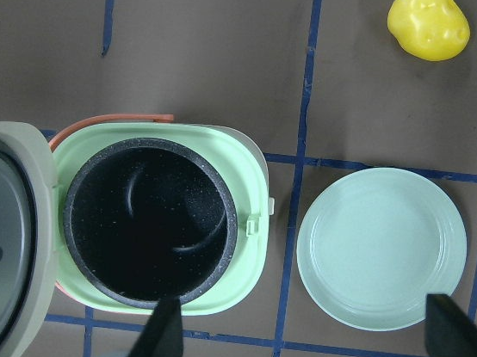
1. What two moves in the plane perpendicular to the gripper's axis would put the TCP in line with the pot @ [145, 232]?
To center the pot @ [145, 232] on the tool axis, the gripper moves 14.6 cm to the left and 4.2 cm down.
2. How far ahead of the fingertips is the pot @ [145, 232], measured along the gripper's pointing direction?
Something like 25.7 cm.
